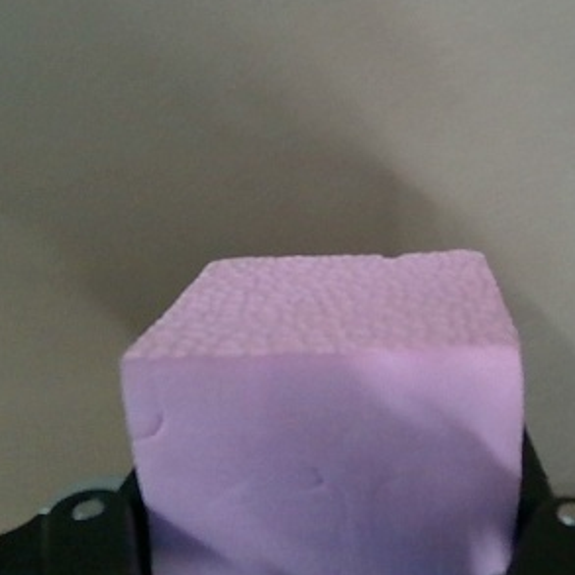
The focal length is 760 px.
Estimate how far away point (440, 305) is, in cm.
13.2
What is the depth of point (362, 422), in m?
0.110
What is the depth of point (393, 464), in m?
0.111
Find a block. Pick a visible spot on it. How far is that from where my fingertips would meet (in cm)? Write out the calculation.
Where the fingertips would meet: pixel (350, 464), depth ~ 16.4 cm
Block: pixel (324, 405), depth ~ 11.0 cm
Forward = object depth - fingertip depth = 11.0 - 16.4 = -5.4 cm
Right of the fingertips ~ 0.0 cm
Down from the fingertips ~ -2.9 cm
Distance = sqrt(forward**2 + right**2 + down**2) = sqrt((-5.4)**2 + 0.0**2 + (-2.9)**2) = 6.1 cm
